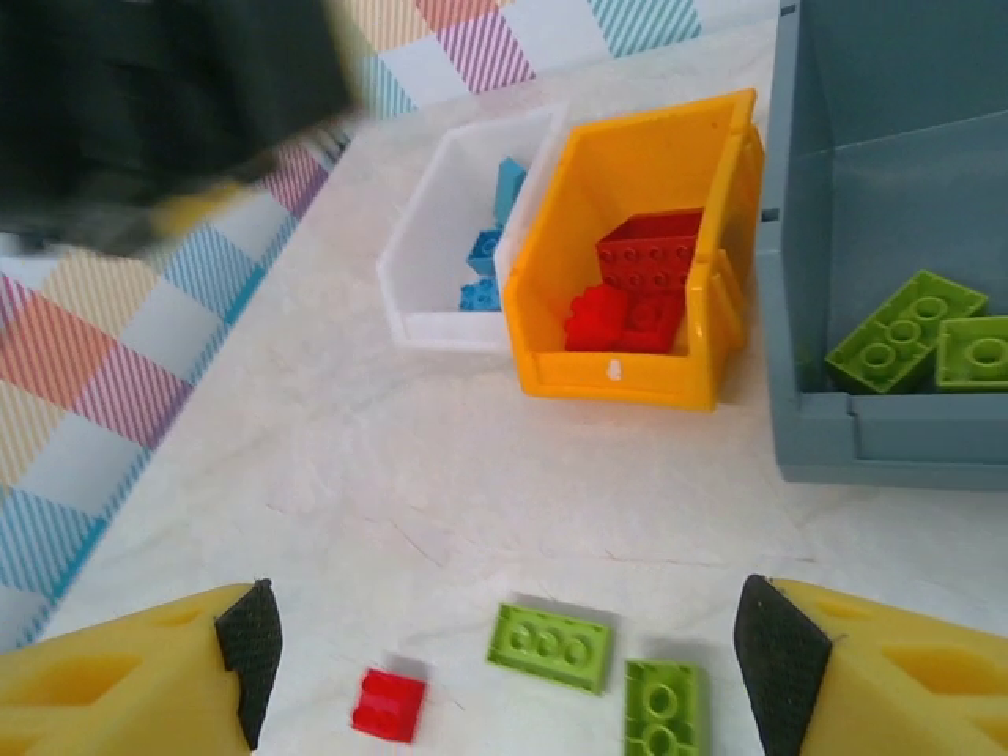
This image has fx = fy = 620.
Looking at the blue brick located at [509, 174] and the orange bin located at [690, 156], what sits nearer the lens is the orange bin.
The grey bin located at [887, 177] sits 14.1 inches from the camera.
The green brick located at [561, 649] measures 1.2 inches across.
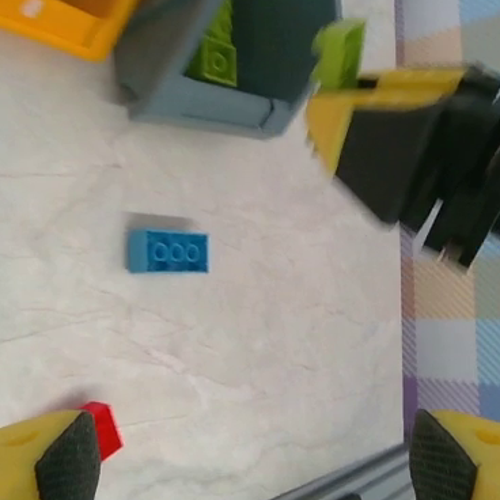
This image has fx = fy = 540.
The blue plastic brick located at [156, 252] sits 15.5 inches from the camera.
The blue plastic brick located at [156, 252] measures 1.2 inches across.
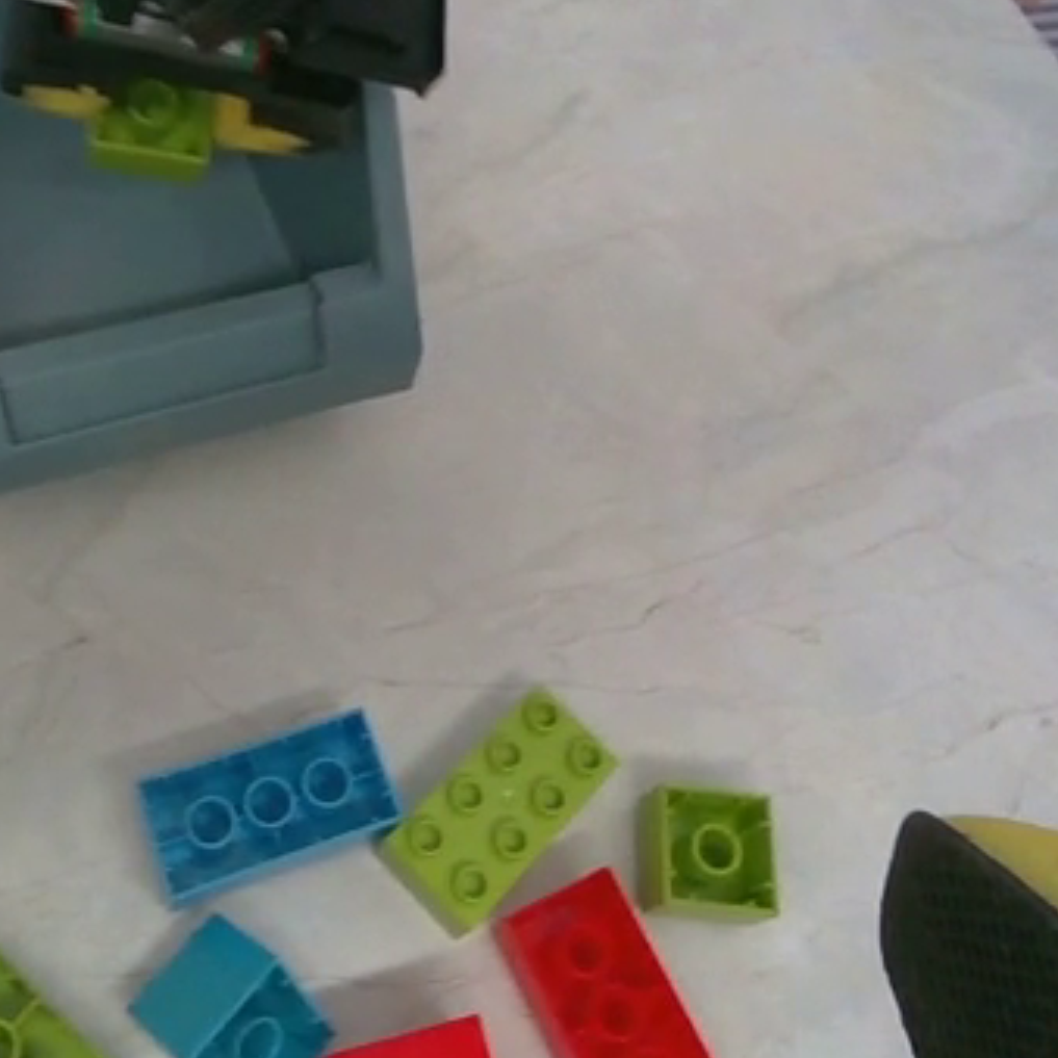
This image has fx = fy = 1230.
The blue brick located at [235, 816] sits 12.3 inches from the camera.
The blue brick located at [235, 816] measures 1.2 inches across.
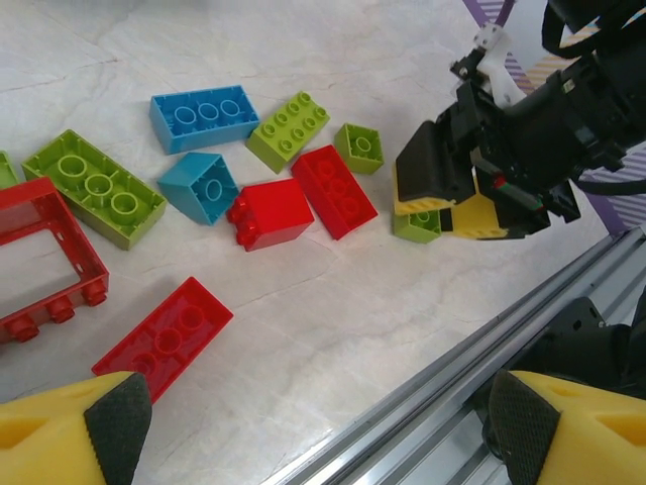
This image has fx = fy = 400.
The blue brick located at [194, 120] sits 9.8 inches from the camera.
